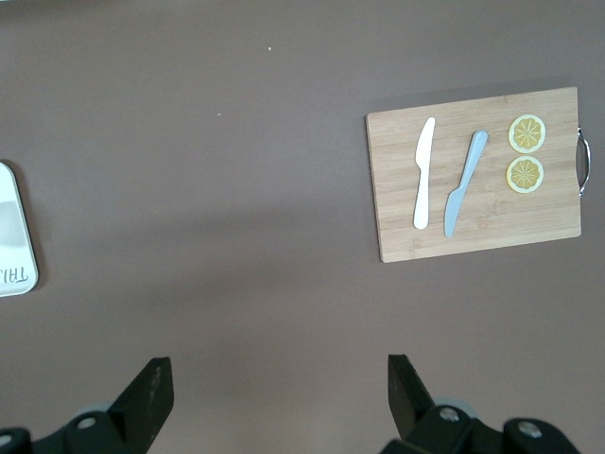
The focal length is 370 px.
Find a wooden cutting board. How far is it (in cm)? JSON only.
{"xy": [498, 217], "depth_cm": 58.6}
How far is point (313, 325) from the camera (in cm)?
62.0
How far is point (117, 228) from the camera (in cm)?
59.6
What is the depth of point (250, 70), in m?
0.565
